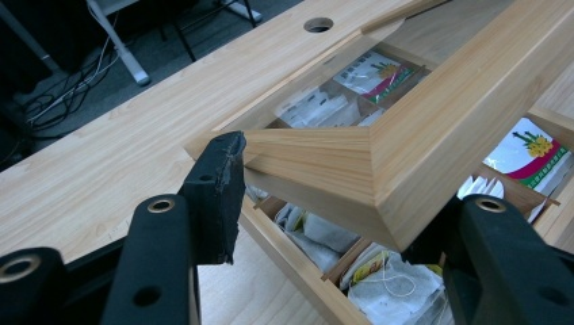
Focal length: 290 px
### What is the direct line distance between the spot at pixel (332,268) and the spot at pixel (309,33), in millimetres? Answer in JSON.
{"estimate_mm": 405}

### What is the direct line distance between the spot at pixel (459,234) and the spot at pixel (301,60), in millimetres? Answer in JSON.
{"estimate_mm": 398}

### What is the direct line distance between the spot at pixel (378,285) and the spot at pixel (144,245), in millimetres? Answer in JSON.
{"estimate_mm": 166}

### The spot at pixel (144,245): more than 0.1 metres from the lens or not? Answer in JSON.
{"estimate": false}

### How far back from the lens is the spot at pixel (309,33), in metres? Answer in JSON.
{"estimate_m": 0.477}

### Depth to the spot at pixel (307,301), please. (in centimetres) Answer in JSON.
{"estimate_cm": 23.7}

